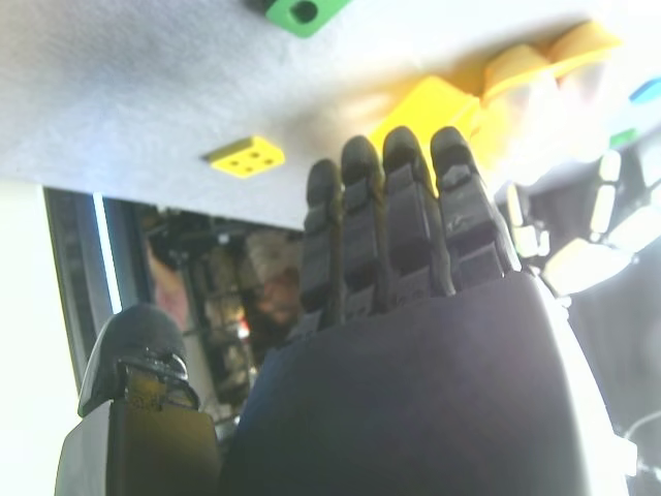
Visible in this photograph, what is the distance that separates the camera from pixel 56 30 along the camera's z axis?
119mm

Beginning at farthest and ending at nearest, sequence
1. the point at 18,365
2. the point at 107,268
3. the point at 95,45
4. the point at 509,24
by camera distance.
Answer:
the point at 107,268 > the point at 18,365 > the point at 509,24 > the point at 95,45

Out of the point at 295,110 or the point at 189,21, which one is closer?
the point at 189,21

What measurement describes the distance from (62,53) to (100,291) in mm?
336

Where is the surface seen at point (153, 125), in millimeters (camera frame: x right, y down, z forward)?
(-112, -78, 189)

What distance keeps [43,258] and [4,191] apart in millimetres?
71

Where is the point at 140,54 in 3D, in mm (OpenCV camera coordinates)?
(-89, -88, 140)

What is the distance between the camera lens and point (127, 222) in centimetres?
43.6

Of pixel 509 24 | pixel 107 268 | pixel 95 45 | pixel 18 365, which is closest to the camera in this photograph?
pixel 95 45

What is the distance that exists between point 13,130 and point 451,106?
22.9cm

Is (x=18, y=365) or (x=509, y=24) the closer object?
(x=509, y=24)

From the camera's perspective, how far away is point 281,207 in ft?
1.291

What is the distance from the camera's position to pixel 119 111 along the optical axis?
0.558ft

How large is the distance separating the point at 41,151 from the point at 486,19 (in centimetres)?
24.9

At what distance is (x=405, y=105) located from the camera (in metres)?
0.212

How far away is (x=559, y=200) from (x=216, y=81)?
2.497 feet

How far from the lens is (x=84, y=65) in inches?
5.39

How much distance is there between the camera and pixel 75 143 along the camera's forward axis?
0.184 metres

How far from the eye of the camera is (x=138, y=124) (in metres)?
0.185

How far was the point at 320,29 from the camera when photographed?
143mm

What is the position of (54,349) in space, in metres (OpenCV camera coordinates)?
(-0.302, 0.086, 0.338)

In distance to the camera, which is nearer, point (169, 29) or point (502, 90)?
point (169, 29)
